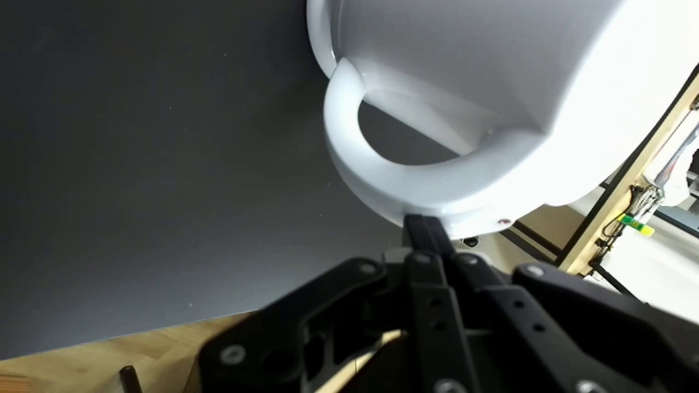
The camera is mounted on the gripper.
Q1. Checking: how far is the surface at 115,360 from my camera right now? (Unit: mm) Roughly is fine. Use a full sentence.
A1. Seen from the camera, the surface at 115,360 lies at a depth of 1289 millimetres.

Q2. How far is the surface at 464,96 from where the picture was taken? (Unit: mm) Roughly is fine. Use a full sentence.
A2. The camera sees the surface at 464,96 at a depth of 184 millimetres.

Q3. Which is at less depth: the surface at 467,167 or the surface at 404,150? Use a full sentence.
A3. Between the surface at 404,150 and the surface at 467,167, the nearer to the camera turns out to be the surface at 467,167.

